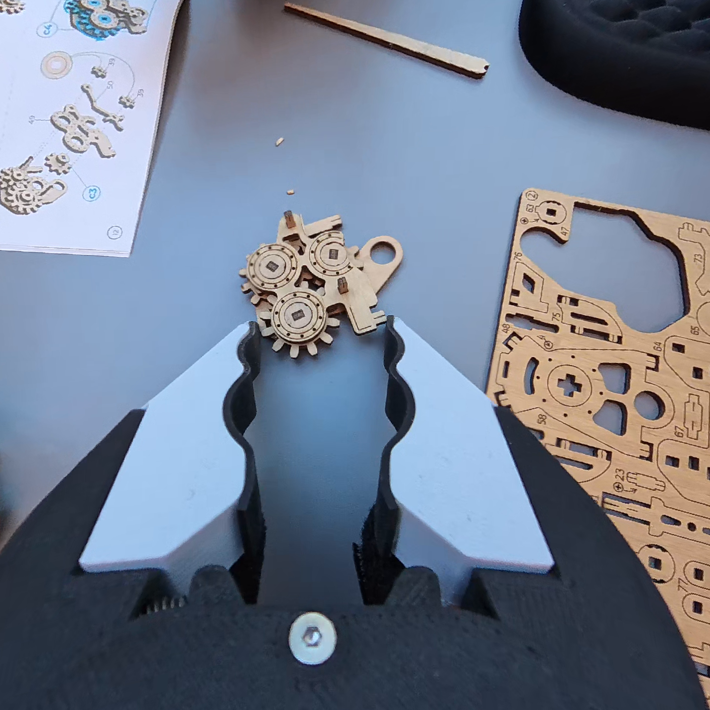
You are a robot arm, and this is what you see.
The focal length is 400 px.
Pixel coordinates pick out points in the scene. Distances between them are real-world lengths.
- est. distance point [15, 177] to point [689, 639]: 304 mm
- depth of point [427, 0]: 205 mm
- greater camera distance (point [689, 639], point [707, 312]): Point [707, 312]
- point [15, 177] distance from lens: 168 mm
